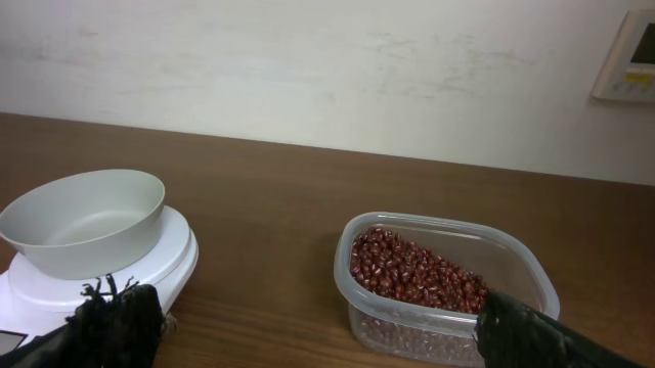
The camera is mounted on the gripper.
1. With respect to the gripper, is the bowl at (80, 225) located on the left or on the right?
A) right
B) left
B) left
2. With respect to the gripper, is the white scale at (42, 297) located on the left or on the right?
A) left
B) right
A) left
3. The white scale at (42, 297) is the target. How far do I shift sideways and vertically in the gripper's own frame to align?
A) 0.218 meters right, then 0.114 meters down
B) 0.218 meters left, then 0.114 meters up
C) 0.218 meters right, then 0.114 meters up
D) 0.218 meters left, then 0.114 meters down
D) 0.218 meters left, then 0.114 meters down
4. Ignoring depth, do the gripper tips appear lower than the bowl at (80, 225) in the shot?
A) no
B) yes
B) yes
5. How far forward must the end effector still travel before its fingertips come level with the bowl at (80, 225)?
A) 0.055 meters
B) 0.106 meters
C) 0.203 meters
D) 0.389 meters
C) 0.203 meters
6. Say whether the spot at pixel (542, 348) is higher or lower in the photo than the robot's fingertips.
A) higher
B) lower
B) lower
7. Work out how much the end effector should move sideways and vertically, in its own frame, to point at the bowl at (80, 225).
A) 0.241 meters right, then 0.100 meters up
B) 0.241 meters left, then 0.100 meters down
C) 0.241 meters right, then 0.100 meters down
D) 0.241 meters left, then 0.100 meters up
B) 0.241 meters left, then 0.100 meters down
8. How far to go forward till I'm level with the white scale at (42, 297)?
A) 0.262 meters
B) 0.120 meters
B) 0.120 meters
